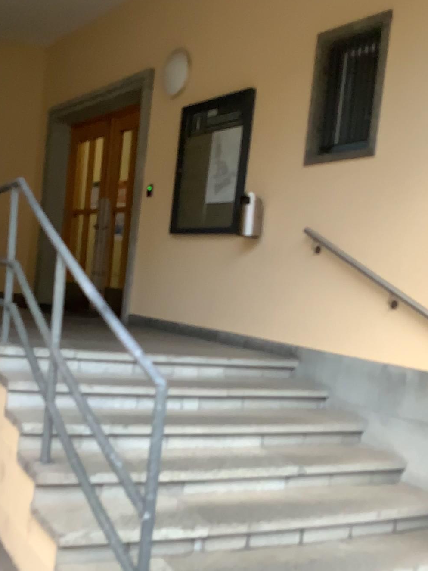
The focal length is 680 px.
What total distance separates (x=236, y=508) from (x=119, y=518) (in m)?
0.59

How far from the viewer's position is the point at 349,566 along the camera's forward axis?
304cm

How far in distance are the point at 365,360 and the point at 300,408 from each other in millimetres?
502

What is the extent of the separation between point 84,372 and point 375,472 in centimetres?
174

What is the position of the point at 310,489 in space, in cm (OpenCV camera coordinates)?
(50, 105, 349)

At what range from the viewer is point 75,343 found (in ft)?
15.6

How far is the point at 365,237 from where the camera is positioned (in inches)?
171

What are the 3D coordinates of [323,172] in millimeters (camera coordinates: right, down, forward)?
(737, -758, 4694)

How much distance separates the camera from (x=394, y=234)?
416cm

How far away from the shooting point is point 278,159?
504 cm

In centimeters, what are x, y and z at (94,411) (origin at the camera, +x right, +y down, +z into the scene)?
(-62, 66, 350)

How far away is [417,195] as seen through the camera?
4050mm

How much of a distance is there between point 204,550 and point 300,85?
335 centimetres

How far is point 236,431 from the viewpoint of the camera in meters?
3.76

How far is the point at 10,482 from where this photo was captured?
121 inches

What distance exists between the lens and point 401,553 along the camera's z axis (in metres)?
3.22
